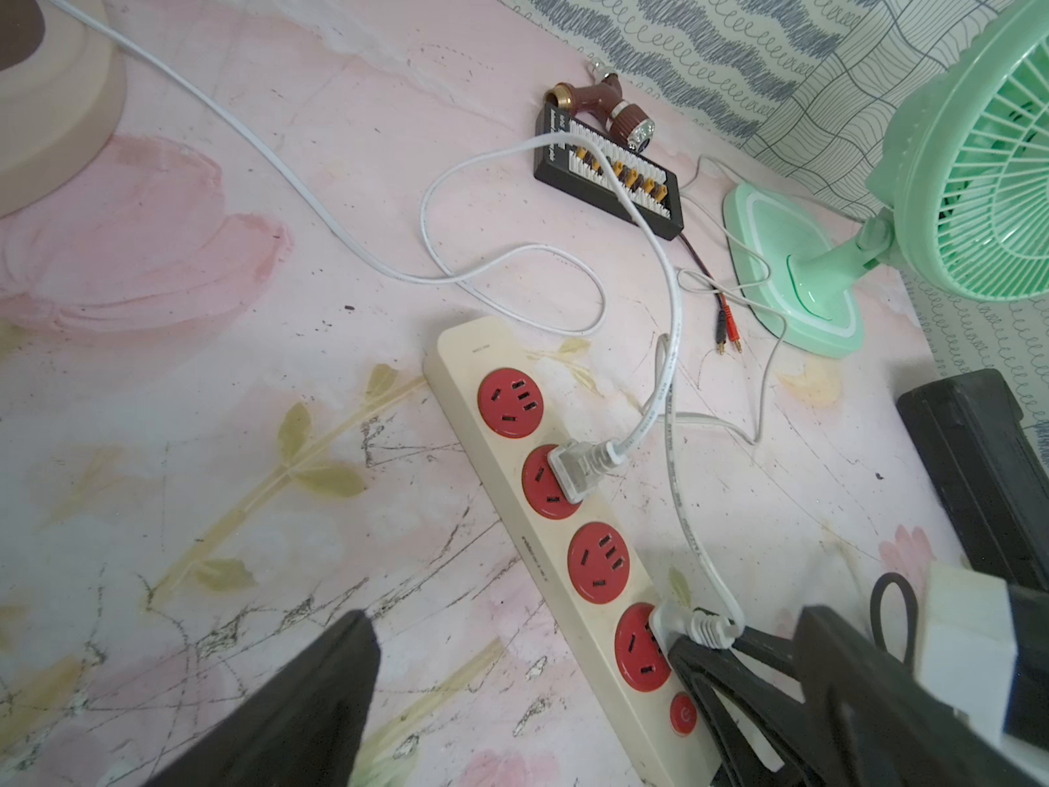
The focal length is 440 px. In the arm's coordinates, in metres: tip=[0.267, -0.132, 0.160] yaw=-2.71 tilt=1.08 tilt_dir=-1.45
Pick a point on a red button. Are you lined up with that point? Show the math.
Red button: pixel (681, 716)
Spot straight below the gripper: (435, 646)
Offset right in the picture ≈ 0.119 m
Offset up in the picture ≈ -0.027 m
Picture right, in the arm's axes = (cos(yaw), sin(yaw)) = (cos(-2.71), sin(-2.71)) = (-0.908, -0.418)
Picture up, in the arm's axes = (-sin(yaw), cos(yaw)) = (0.418, -0.908)
Move = offset right × picture right + offset up × picture up = 0.119 × (-0.908, -0.418) + (-0.027) × (0.418, -0.908) = (-0.119, -0.025) m
Target = tip + move = (0.267, -0.132) + (-0.119, -0.025) = (0.148, -0.157) m
Length of the move = √((-0.119)² + (-0.025)²) = 0.122 m
Lined up (within 0.02 m)? 0.122 ≥ 0.02, so no
